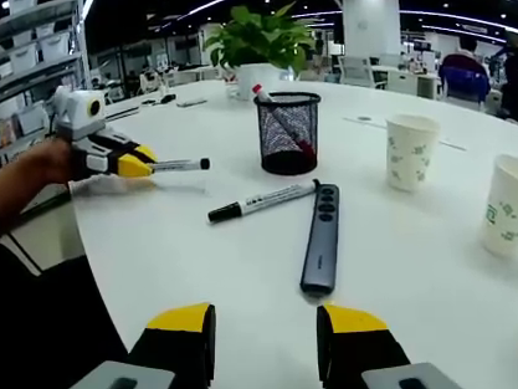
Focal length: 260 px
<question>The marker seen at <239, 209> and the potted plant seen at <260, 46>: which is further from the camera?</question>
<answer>The potted plant is the farther one.</answer>
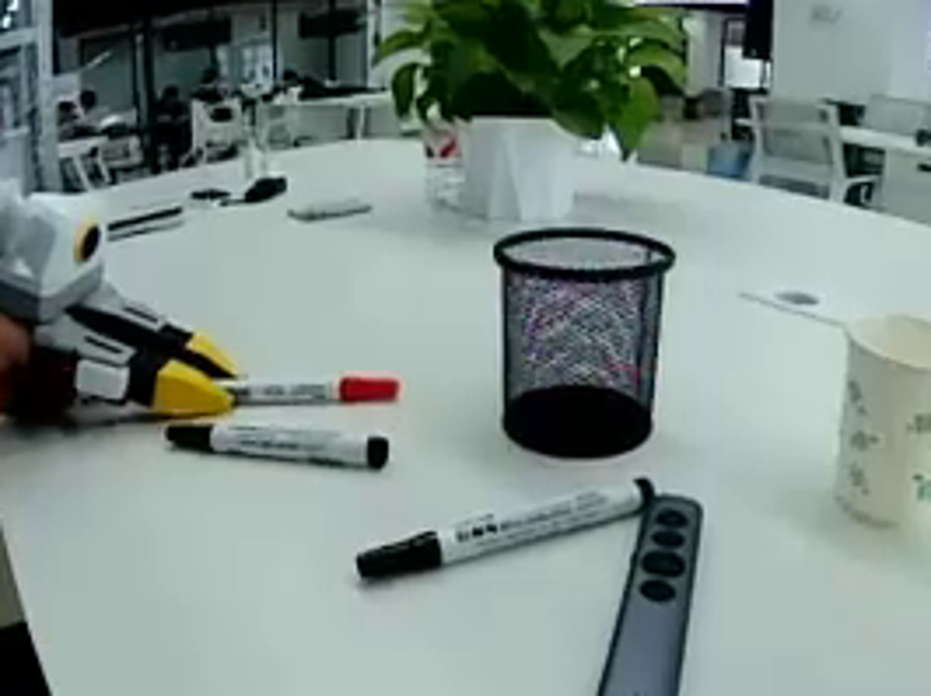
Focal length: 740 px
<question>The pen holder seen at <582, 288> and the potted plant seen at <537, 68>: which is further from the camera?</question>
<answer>The potted plant is the farther one.</answer>
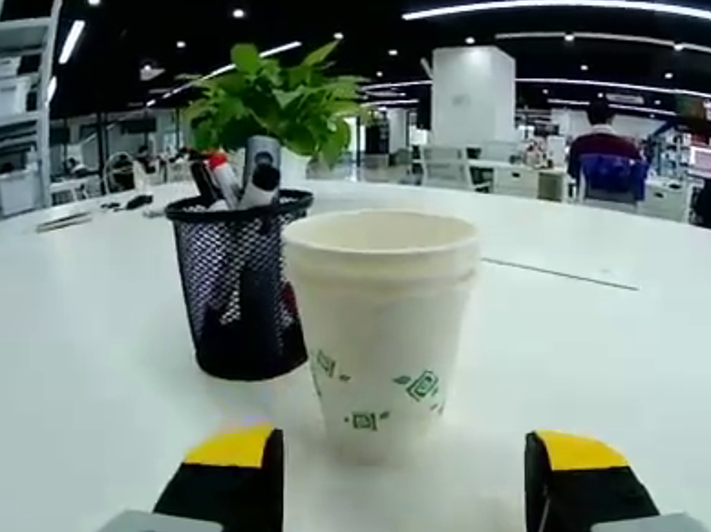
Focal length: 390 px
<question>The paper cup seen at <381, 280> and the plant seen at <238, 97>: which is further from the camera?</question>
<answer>The plant is the farther one.</answer>
